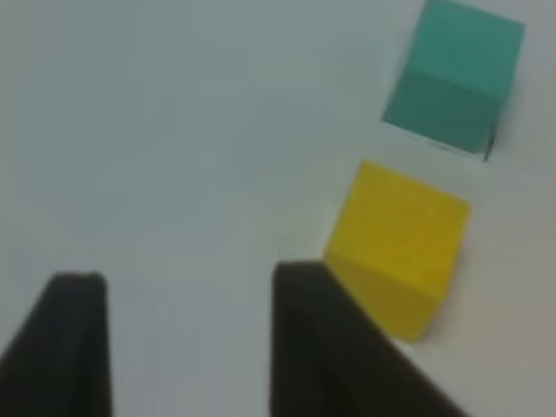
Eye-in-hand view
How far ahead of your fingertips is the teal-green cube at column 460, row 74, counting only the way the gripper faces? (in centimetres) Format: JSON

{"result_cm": 26.9}

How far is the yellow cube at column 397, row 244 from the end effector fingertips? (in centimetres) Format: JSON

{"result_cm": 25.7}

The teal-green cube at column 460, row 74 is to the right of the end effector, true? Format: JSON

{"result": true}

